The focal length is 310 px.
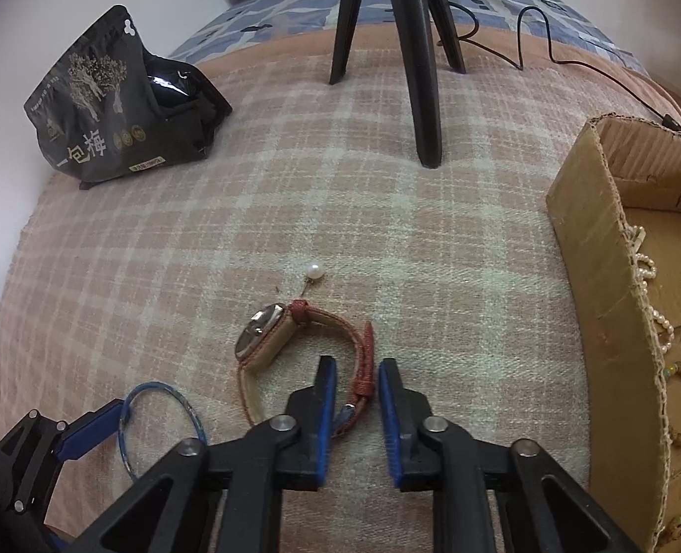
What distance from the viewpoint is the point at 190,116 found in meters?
0.193

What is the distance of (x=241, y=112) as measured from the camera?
0.231 meters

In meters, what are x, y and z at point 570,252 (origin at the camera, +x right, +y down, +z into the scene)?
(0.105, -0.012, 0.111)

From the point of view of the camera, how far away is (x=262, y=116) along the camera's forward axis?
22.1 cm

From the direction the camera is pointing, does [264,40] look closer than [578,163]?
No

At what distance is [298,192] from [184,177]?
0.359 feet

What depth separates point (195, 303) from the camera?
15.6cm

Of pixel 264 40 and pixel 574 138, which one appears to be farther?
pixel 264 40

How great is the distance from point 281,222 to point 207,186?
77 mm

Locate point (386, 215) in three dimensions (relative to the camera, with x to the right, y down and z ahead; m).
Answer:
(0.024, -0.032, 0.155)

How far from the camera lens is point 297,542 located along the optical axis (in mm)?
95

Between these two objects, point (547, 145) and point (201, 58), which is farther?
point (201, 58)

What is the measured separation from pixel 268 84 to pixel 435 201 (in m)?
0.209

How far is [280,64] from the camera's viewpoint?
262 millimetres

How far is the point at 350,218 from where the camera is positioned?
15.8 centimetres

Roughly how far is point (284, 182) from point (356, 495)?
0.172 metres

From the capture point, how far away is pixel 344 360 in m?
0.128

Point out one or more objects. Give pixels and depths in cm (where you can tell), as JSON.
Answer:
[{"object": "cardboard box", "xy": [593, 258], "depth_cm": 8.7}, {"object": "pearl earring", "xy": [313, 271], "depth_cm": 14.8}, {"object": "black snack bag", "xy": [112, 108]}, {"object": "brown-strap watch", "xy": [300, 352], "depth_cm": 13.3}]
